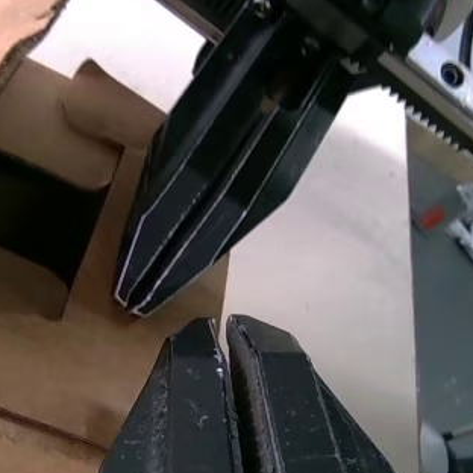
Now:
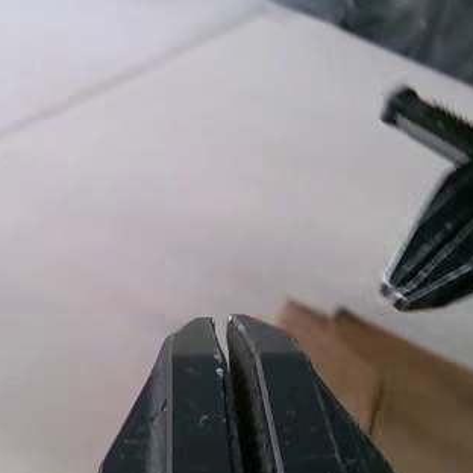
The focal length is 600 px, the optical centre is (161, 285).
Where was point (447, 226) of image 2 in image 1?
moved
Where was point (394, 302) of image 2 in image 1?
moved
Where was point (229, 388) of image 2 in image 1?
on the gripper
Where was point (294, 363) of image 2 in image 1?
on the gripper
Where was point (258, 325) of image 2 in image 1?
on the gripper
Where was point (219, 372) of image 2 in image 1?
on the gripper
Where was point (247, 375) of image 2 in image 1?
on the gripper
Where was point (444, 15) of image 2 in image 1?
out of view
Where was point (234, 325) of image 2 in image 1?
on the gripper
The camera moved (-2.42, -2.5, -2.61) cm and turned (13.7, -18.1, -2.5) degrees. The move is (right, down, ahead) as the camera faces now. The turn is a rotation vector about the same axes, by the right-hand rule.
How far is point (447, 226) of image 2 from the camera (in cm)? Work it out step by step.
Same point in image 1: it moved, so can't triangulate
Depth ≈ 15.8 cm
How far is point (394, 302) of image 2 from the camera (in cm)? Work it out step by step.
Same point in image 1: it moved, so can't triangulate
Depth ≈ 15.6 cm
